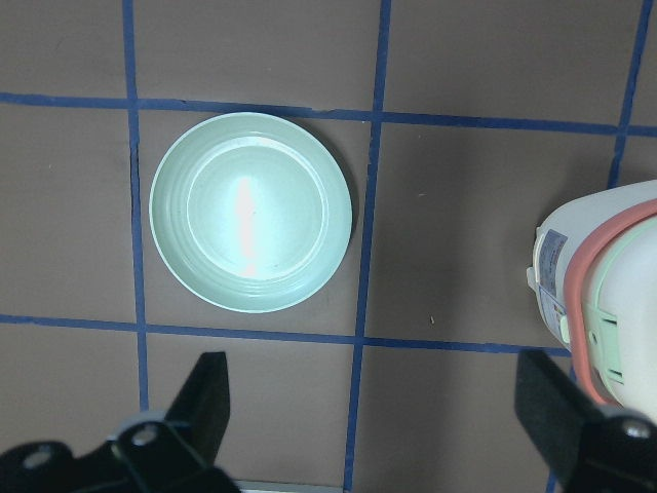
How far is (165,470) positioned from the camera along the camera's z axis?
0.092 m

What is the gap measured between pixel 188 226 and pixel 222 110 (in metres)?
0.123

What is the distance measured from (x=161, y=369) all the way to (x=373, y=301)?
0.245 metres

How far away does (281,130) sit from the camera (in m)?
0.470

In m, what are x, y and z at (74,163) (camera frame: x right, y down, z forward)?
(-0.266, -0.084, 0.489)

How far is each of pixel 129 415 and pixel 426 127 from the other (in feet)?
1.482

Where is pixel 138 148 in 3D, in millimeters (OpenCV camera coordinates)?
(-199, -99, 485)

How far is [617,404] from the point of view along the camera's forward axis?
13.84 inches

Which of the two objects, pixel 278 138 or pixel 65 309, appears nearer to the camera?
pixel 278 138

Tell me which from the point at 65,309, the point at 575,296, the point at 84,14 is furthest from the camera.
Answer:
the point at 65,309

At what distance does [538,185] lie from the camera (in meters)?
0.481

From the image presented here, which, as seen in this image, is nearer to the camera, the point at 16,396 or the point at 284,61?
the point at 284,61

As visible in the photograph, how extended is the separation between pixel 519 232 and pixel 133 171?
15.84 inches

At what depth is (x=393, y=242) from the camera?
495mm

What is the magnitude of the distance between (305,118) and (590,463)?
0.419 metres

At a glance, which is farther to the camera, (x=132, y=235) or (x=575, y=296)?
(x=132, y=235)

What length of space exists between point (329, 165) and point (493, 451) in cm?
36.5

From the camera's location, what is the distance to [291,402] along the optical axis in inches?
20.76

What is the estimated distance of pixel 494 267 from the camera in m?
0.496

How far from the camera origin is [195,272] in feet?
1.627

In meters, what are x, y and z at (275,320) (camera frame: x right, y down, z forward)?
(-0.062, 0.081, 0.512)

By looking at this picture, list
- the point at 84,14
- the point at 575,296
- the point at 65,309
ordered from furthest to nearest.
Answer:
the point at 65,309, the point at 84,14, the point at 575,296

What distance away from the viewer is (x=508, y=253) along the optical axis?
49.3 centimetres
